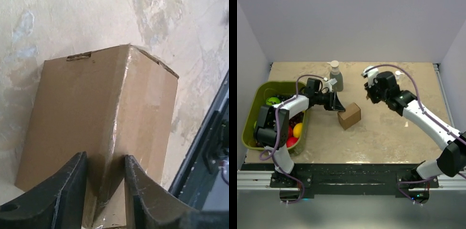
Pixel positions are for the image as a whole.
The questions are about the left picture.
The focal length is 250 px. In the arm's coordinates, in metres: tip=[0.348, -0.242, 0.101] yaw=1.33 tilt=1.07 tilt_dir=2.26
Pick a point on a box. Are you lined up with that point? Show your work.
Box: pixel (101, 115)
Going straight down, the gripper lands at: (104, 158)
Offset right in the image ≈ -0.001 m
Offset up in the image ≈ 0.025 m
Image right, in the arm's axes = (cos(yaw), sin(yaw)) = (cos(1.33), sin(1.33)) = (0.238, 0.971)
Image up, in the arm's axes = (-sin(yaw), cos(yaw)) = (-0.971, 0.238)
Move = offset right × image right + offset up × image up = -0.001 × (0.238, 0.971) + 0.025 × (-0.971, 0.238) = (-0.025, 0.005) m
New position = tip + move = (0.348, -0.242) + (-0.025, 0.005) = (0.323, -0.237) m
Length of the move = √((-0.025)² + 0.005²) = 0.025 m
Lined up (within 0.02 m)? 0.025 ≥ 0.02, so no
